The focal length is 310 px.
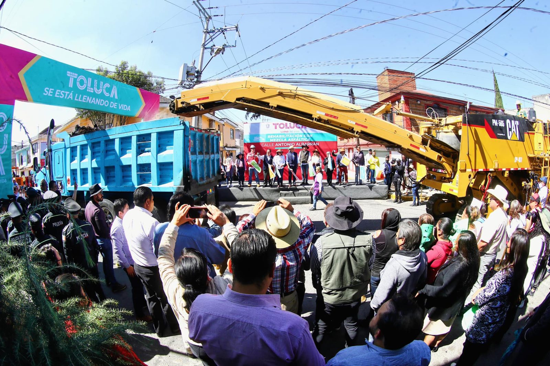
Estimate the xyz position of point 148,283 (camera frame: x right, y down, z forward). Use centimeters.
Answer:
(-141, 112, 350)

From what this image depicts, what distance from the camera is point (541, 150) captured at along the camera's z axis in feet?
30.3

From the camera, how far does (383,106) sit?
7.02m

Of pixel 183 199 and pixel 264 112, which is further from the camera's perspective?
pixel 264 112

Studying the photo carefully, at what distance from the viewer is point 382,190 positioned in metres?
12.9

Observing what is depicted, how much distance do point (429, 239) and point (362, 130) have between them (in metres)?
3.60

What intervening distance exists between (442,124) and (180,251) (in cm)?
764

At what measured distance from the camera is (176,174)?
6570 millimetres

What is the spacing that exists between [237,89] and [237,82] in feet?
0.51

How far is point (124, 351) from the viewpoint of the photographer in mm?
1802

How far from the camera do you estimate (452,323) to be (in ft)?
11.7

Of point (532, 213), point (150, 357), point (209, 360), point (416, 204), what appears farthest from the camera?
point (416, 204)

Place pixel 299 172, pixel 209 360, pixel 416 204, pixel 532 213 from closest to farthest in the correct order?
pixel 209 360, pixel 532 213, pixel 416 204, pixel 299 172

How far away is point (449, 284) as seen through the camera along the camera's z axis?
9.67 ft

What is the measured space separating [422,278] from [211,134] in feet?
22.7

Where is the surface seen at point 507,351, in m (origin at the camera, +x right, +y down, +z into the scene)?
(1.92, 1.39, 2.60)

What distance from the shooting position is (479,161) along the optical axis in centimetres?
795

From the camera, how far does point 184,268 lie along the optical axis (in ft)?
7.02

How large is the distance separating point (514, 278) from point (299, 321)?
93.2 inches

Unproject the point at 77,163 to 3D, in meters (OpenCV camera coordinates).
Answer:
(-5.12, -0.50, 8.16)

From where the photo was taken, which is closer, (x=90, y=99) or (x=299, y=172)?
(x=90, y=99)

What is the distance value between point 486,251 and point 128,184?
690 centimetres

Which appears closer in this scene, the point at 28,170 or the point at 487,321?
the point at 487,321
